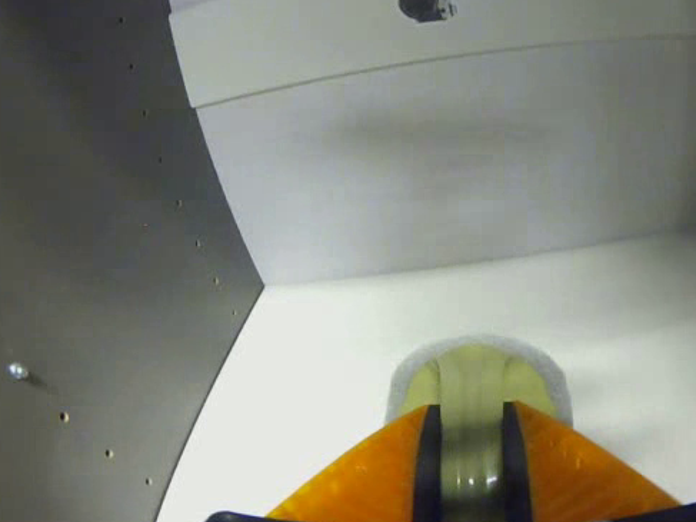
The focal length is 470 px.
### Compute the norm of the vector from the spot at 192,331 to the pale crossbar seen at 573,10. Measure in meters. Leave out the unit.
0.301

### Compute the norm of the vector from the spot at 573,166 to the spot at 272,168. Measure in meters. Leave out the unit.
0.196

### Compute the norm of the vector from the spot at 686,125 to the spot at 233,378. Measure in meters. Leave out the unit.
0.337

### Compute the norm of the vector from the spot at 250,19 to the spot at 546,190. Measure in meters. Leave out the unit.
0.225

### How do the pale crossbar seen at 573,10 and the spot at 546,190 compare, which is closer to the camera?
pale crossbar seen at 573,10

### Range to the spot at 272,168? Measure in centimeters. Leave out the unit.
30.2

